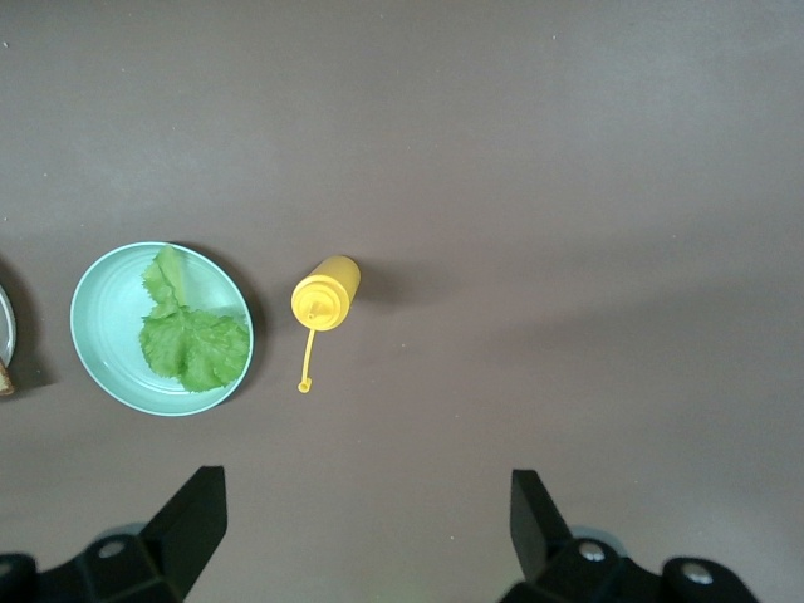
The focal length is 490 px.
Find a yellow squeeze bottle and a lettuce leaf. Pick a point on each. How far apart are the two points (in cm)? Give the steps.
Yellow squeeze bottle: pixel (322, 298), depth ≈ 39.3 cm
Lettuce leaf: pixel (194, 346), depth ≈ 54.1 cm
Offset in the image plane ≈ 17.7 cm
Depth offset = 54.1 - 39.3 = 14.8 cm
Total distance = √(offset in the image plane² + depth offset²) = √(17.7² + 14.8²) = 23.1 cm
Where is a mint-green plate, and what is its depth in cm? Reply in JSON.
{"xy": [113, 302], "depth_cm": 54.0}
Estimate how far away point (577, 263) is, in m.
0.535
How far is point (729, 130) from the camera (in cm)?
50.2
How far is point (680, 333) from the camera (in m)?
0.553
